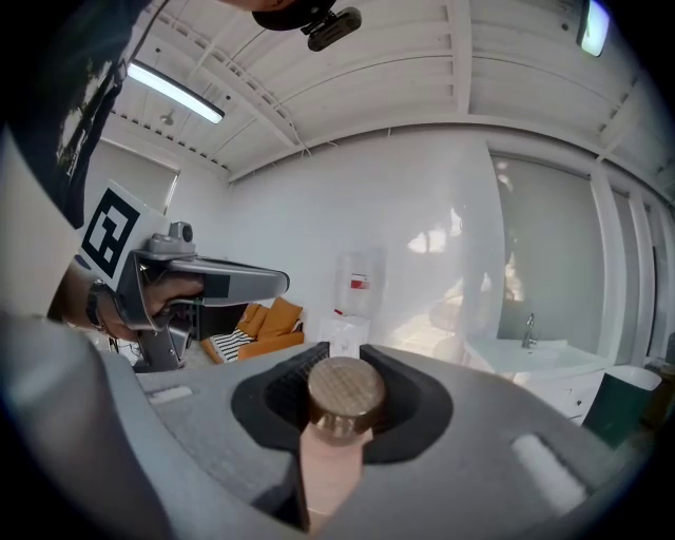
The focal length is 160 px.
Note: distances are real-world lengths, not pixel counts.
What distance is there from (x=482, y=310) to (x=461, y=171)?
1176 millimetres

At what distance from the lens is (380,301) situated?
1.275 m

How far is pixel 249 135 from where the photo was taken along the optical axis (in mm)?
1691

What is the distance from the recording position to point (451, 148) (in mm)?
1127

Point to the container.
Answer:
(345,398)

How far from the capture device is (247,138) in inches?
68.94

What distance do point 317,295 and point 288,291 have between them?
1.291 feet

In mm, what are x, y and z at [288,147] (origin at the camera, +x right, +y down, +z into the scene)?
(-751, -1658, 1876)

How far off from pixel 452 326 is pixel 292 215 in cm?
194.8

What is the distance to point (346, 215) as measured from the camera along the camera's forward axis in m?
1.506

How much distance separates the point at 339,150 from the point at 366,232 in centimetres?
114.2

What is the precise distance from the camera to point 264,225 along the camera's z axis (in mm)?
2035

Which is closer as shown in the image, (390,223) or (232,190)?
(390,223)

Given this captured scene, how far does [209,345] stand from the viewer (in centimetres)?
124.0

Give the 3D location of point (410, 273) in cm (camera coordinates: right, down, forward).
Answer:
(54.7, 7.0, 120.2)

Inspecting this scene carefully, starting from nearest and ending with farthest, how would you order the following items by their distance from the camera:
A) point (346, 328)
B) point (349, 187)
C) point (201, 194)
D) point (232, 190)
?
point (346, 328) < point (349, 187) < point (201, 194) < point (232, 190)

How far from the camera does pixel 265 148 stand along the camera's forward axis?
1.962m

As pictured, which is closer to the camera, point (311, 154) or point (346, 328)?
point (346, 328)
